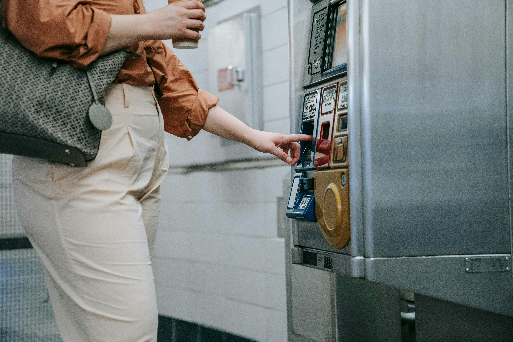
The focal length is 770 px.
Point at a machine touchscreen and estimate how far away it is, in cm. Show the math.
Location: (340, 38)
Edge pixels: (338, 65), (343, 3)
Apparent span = √((343 - 338)² + (65 - 3)²) = 62 px
Actual span ≈ 17.0 cm
Depth = focal length · actual span / apparent span = 770 · 17.0 / 62 = 211.1 cm
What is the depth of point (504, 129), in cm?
200.5
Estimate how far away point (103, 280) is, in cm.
177.0
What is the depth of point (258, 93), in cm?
324.1
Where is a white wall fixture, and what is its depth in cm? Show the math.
Location: (237, 66)
Edge pixels: (234, 16), (243, 122)
Apparent span = √((243 - 234)² + (122 - 16)²) = 106 px
Actual span ≈ 45.0 cm
Depth = focal length · actual span / apparent span = 770 · 45.0 / 106 = 326.9 cm
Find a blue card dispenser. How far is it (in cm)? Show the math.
Location: (301, 198)
Edge pixels: (301, 219), (302, 172)
Apparent span = √((302 - 301)² + (219 - 172)²) = 47 px
Actual span ≈ 13.2 cm
Depth = focal length · actual span / apparent span = 770 · 13.2 / 47 = 216.3 cm
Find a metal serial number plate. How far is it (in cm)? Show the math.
Location: (487, 264)
Edge pixels: (464, 265), (510, 263)
Apparent span = √((510 - 464)² + (265 - 263)²) = 46 px
Actual span ≈ 11.7 cm
Depth = focal length · actual span / apparent span = 770 · 11.7 / 46 = 195.8 cm
